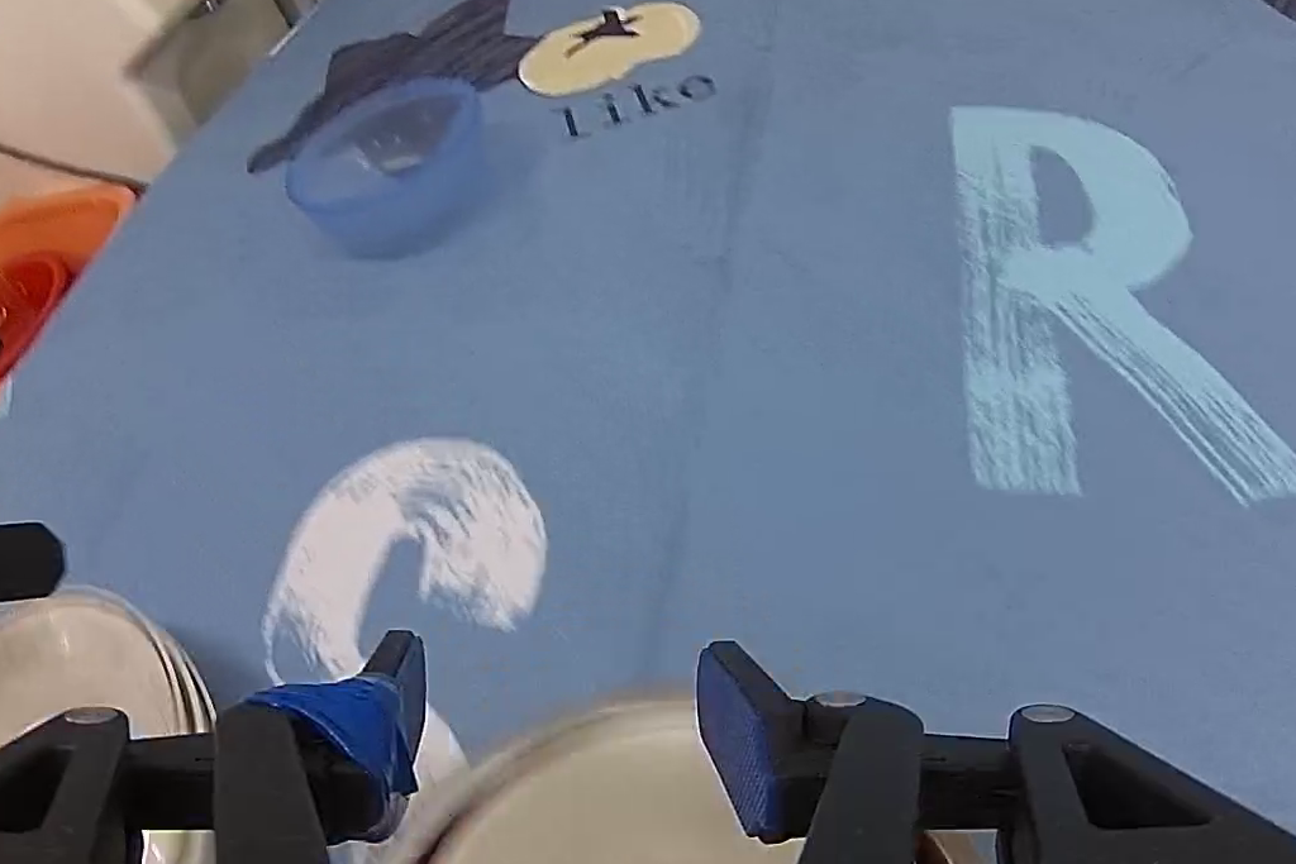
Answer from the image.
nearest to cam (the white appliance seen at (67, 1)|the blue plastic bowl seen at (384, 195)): The blue plastic bowl
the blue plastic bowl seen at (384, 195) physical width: 9.6 cm
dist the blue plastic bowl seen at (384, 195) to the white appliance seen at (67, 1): 46.1 cm
